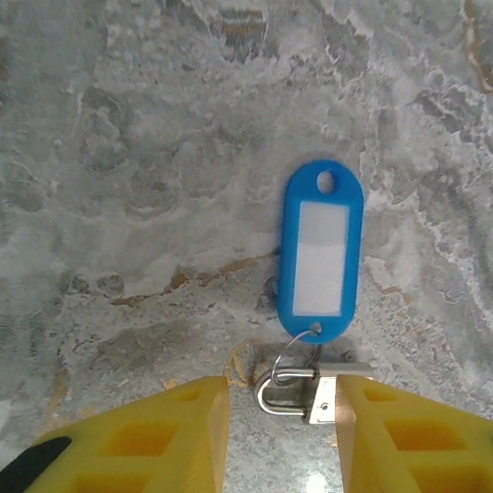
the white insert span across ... 1.4 centimetres
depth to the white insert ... 11.0 centimetres
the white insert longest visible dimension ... 3.0 centimetres
